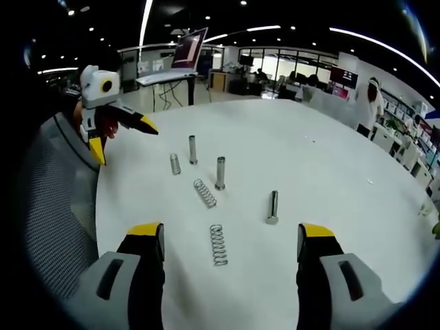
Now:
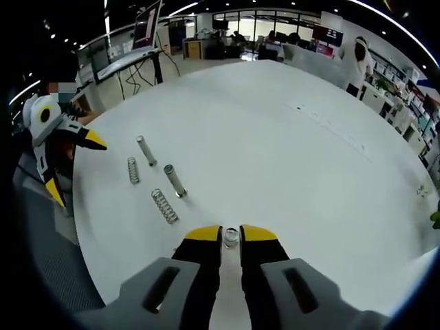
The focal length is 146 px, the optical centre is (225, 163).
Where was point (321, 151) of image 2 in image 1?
[330, 173]
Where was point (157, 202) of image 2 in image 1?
[198, 189]
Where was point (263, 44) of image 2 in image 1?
[284, 84]
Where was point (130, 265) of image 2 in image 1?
hidden
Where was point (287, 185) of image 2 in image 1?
[304, 193]
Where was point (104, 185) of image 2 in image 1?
[139, 170]
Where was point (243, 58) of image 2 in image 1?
[263, 96]
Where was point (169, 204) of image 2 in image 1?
[209, 192]
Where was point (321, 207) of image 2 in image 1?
[331, 212]
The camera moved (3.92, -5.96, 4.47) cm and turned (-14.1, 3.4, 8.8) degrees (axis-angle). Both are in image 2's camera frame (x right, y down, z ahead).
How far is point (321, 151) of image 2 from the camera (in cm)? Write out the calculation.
Same point in image 1: (330, 173)
Lens distortion: too large to triangulate
Depth ≈ 24.7 cm
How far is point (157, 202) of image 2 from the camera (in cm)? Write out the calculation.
Same point in image 1: (198, 189)
Lens distortion: too large to triangulate
Depth ≈ 18.5 cm
